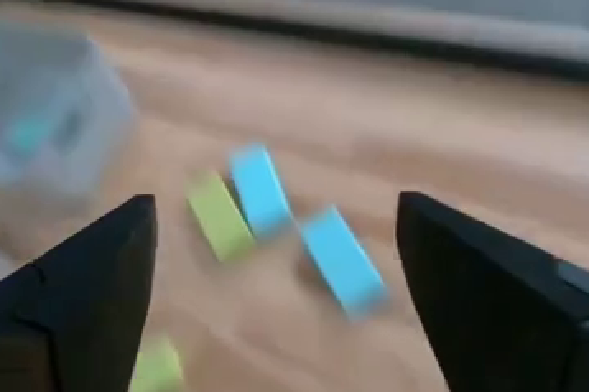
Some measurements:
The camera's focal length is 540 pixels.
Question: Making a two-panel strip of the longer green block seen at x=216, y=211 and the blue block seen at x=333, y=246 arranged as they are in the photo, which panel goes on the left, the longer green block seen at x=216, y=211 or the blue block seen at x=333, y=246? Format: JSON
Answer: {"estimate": "the longer green block"}

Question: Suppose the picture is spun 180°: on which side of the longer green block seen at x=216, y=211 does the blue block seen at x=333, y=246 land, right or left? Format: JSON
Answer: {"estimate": "left"}

